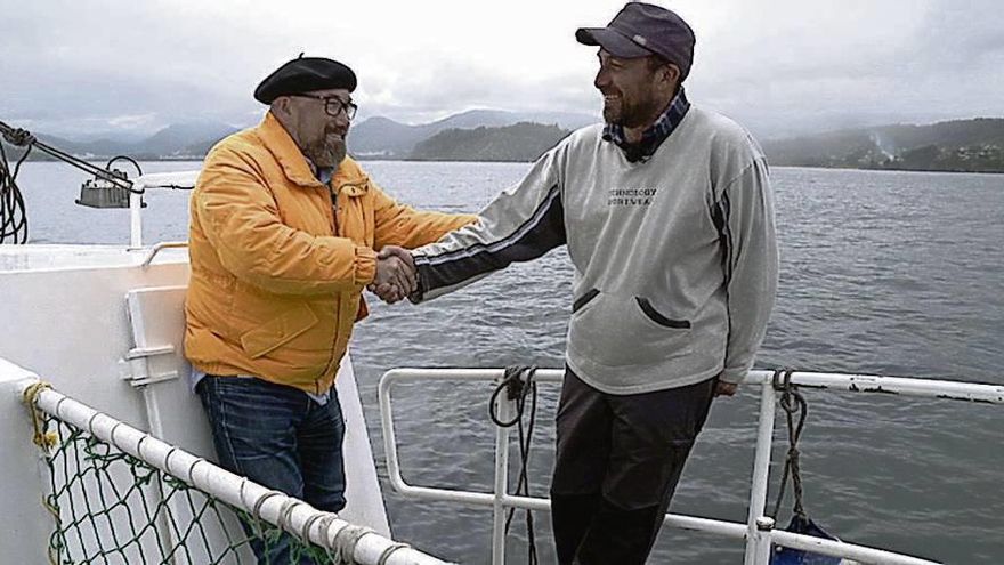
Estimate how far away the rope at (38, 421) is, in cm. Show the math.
Edge pixels: (35, 382), (45, 452)
Physical span ≈ 13.0 cm
Apparent span = √((45 − 35)² + (452 − 382)²) = 71 px
Focal length ≈ 880 px
Distance from the camera = focal length × physical span / apparent span = 880 × 13.0 / 71 = 161.1 cm
